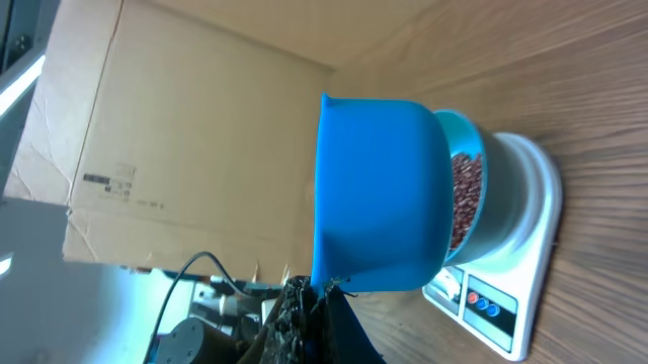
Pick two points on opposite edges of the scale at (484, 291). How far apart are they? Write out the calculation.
Actual size ≈ 20.0 cm
Opposite edges: (470, 332), (550, 158)
Size in the image = √((550 - 470)² + (332 - 158)²) = 192 px
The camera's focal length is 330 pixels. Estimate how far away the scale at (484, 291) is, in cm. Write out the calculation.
Distance from the camera = focal length × actual size / size in the image = 330 × 20.0 / 192 = 34.4 cm
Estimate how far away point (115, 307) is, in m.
3.482
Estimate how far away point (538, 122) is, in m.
0.350
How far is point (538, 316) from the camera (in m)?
0.307
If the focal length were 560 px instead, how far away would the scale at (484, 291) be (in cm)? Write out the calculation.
Distance from the camera = focal length × actual size / size in the image = 560 × 20.0 / 192 = 58.3 cm
